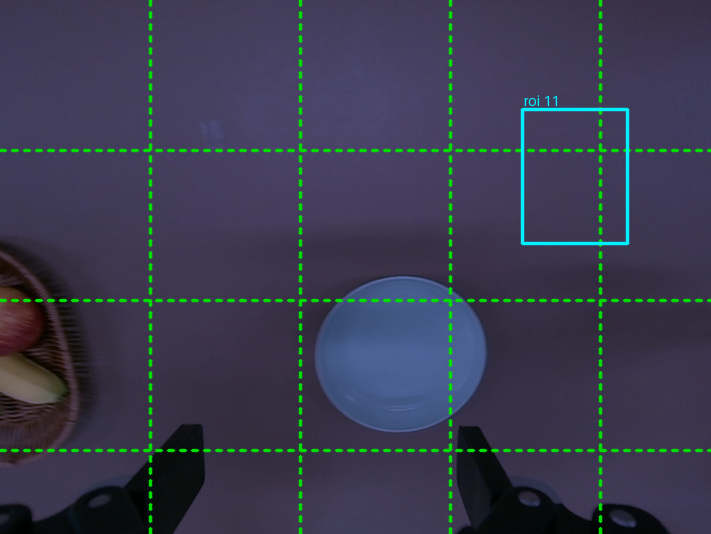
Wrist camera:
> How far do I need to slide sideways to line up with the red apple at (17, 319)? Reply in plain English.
349 mm left or so.
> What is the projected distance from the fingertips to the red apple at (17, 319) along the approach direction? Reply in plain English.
282 mm forward.
